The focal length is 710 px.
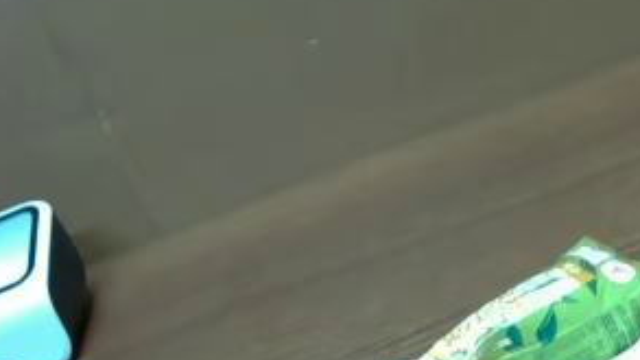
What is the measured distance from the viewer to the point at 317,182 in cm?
63.9

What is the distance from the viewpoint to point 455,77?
628mm

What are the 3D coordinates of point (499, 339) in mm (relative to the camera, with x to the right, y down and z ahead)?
(77, 68, 303)

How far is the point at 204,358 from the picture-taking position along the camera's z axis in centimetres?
46.8

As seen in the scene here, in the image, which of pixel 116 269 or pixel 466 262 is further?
pixel 116 269

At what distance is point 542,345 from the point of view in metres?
0.30

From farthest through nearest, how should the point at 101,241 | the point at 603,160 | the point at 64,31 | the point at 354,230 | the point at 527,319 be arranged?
the point at 101,241, the point at 64,31, the point at 354,230, the point at 603,160, the point at 527,319

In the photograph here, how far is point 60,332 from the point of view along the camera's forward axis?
516mm

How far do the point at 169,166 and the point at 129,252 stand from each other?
8.6 cm

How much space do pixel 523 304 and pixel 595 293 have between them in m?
0.03

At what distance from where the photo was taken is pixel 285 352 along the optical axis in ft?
1.44

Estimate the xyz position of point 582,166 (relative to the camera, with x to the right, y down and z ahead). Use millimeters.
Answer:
(186, -9, 490)

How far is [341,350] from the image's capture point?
0.42 meters

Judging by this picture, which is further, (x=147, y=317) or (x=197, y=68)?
(x=197, y=68)

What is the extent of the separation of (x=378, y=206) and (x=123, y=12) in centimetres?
26.6

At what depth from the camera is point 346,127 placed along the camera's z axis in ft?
2.11

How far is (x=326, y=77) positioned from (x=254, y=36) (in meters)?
0.07

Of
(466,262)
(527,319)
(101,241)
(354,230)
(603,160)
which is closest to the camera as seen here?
(527,319)

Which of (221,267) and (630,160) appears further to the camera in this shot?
(221,267)

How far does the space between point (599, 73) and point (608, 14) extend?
0.05 meters

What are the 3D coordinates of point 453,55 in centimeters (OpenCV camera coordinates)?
(11.9, -11.1, 61.9)

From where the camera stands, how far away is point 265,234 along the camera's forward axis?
58.7 cm

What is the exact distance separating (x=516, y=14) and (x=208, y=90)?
278 mm
